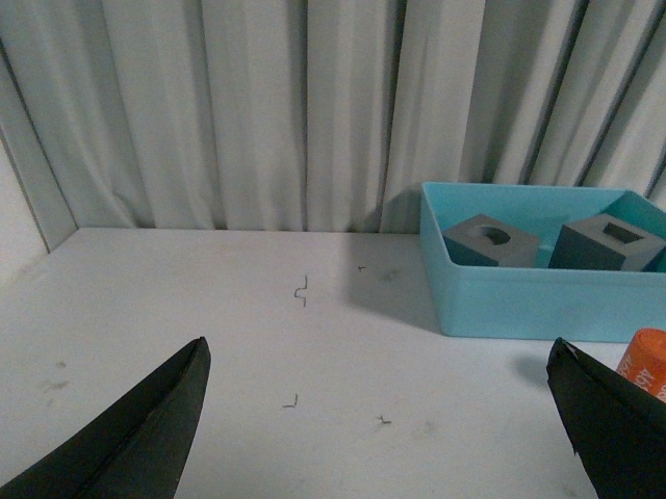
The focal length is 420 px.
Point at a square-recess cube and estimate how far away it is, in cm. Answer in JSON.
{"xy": [484, 241], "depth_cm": 51.3}
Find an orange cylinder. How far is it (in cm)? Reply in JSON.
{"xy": [641, 366], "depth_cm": 35.8}
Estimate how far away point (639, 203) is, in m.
0.580
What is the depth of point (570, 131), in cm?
58.2
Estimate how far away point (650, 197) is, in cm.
63.9
